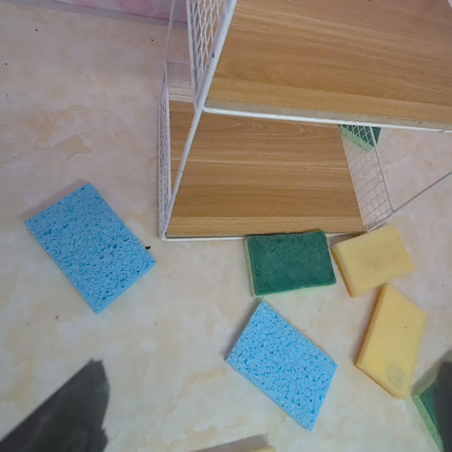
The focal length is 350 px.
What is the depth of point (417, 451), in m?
0.425
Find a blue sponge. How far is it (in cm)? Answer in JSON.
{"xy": [79, 230], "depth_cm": 38.0}
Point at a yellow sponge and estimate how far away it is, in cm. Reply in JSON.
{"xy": [389, 353], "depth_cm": 44.4}
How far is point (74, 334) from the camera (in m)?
0.352
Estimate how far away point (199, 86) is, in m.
0.226
